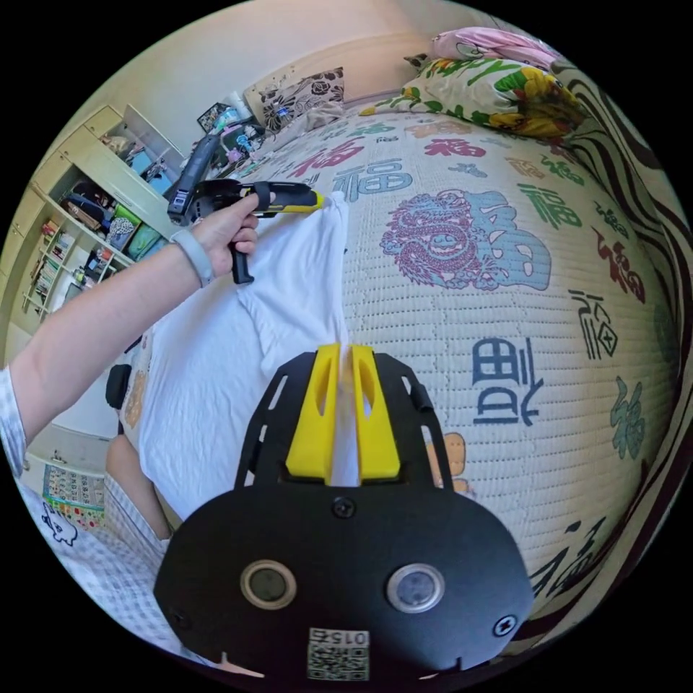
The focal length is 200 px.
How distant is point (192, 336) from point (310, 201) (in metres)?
0.325

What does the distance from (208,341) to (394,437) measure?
13.39 inches

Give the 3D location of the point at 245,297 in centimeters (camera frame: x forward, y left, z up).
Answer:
(28.6, 15.1, 8.4)

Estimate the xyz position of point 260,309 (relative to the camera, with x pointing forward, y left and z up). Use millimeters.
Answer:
(262, 113, 58)

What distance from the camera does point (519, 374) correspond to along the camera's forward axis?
132mm

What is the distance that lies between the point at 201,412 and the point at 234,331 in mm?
134

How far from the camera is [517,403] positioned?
12.6 centimetres

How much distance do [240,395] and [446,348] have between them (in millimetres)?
236

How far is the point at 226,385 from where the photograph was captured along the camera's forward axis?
0.811ft

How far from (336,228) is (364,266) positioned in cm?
9.0

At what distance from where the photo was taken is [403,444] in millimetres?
66

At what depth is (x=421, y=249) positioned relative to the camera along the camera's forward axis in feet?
0.658

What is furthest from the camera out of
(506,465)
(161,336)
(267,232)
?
(161,336)

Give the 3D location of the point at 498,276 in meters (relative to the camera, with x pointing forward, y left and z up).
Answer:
(0.160, -0.156, 0.075)

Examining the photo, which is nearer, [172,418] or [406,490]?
[406,490]

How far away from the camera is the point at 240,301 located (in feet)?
0.955

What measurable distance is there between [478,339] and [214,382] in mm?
328

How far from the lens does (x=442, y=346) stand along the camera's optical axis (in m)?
0.163

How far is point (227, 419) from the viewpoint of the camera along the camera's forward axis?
0.230 metres

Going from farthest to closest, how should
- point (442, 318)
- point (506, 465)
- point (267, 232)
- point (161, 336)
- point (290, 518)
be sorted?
1. point (161, 336)
2. point (267, 232)
3. point (442, 318)
4. point (506, 465)
5. point (290, 518)

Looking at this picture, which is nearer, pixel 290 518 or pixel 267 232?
pixel 290 518

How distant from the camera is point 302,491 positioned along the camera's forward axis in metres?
0.048
